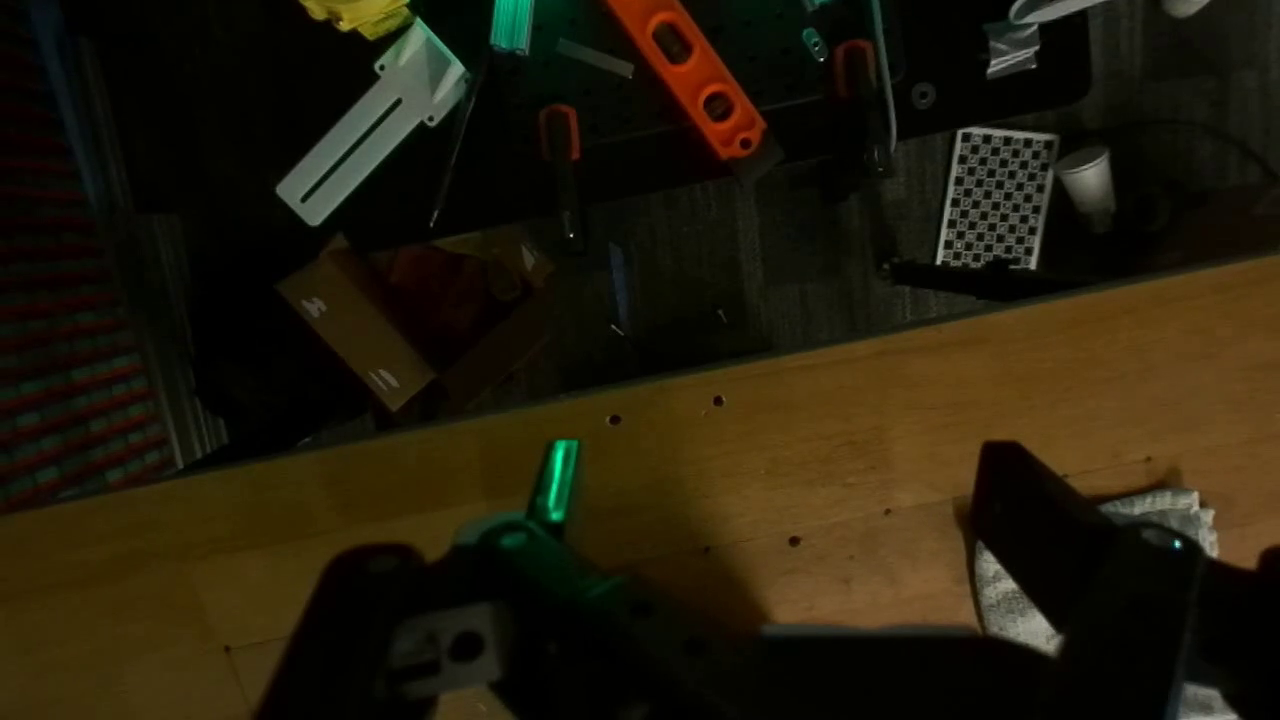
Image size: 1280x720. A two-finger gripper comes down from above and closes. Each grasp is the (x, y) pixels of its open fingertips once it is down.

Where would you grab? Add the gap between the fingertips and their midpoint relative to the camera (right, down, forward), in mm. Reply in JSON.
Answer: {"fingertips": [[546, 180], [589, 176]], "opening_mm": 38, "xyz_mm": [-65, -164, 644]}

